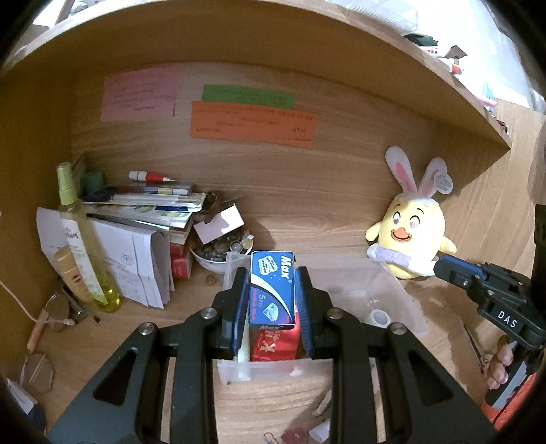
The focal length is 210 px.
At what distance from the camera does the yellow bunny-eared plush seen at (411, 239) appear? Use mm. Maybe 337 mm.
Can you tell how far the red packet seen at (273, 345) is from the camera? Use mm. The depth is 227 mm.
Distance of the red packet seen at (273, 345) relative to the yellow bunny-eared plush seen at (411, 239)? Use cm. Close to 31.1 cm.
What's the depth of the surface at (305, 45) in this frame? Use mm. Estimated at 161 mm.
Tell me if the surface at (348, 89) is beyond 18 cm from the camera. yep
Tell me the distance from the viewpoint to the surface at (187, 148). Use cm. It's roughly 31.4 cm from the lens.
